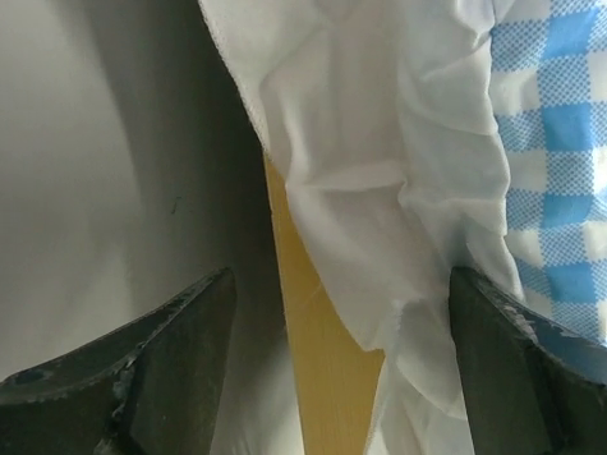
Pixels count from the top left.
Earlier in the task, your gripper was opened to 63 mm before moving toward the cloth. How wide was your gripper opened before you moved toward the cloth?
63 mm
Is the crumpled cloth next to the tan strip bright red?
No, the crumpled cloth next to the tan strip is white.
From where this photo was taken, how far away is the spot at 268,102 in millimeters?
137
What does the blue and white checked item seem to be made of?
Fabric
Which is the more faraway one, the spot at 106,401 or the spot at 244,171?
spot at 244,171
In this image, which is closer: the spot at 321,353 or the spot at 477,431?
spot at 477,431
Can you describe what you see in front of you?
Crumpled white cloth runs down the middle of the view, with blue and white checked fabric on the right. A flat tan strip shows beneath the white cloth, and a plain grey surface lies to the left. Your two dark gripper fingers reach in from the bottom corners.
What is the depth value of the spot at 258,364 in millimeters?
260
